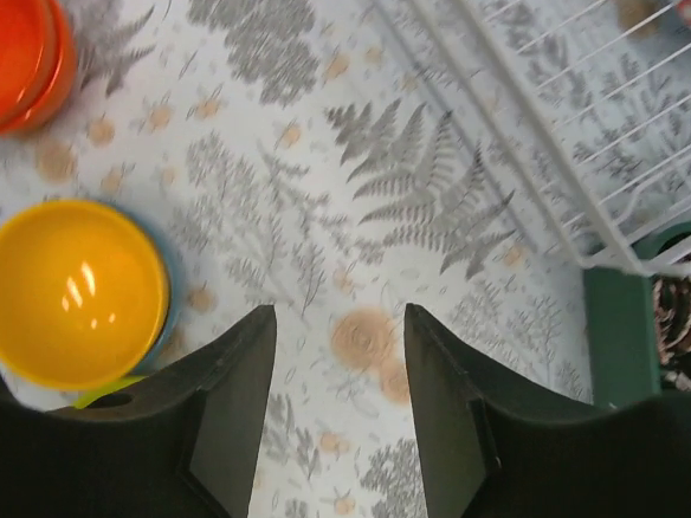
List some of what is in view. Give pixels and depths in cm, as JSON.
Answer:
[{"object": "rack", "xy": [533, 143], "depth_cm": 32.7}, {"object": "orange-yellow bowl", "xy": [69, 291], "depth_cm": 30.6}]

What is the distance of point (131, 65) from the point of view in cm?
32.6

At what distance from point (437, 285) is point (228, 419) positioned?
0.256m

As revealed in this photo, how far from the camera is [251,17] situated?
32.5cm

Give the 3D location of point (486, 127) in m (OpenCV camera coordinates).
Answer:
(0.100, -0.093, 0.327)

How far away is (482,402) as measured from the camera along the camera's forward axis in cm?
7.3

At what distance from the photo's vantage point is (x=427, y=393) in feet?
0.358

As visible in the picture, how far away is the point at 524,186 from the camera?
32.8cm

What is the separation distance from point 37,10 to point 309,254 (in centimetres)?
21.3

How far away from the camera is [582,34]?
1.067 feet

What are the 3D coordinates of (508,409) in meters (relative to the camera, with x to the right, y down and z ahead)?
(0.024, 0.022, 0.069)

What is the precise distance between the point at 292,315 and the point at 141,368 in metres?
0.111

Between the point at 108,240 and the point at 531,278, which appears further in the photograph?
the point at 531,278

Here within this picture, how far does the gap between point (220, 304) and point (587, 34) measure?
32.3cm

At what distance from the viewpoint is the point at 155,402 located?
73 millimetres

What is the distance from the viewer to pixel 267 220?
329 millimetres

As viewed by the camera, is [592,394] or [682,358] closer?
[682,358]

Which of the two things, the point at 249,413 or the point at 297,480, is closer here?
the point at 249,413
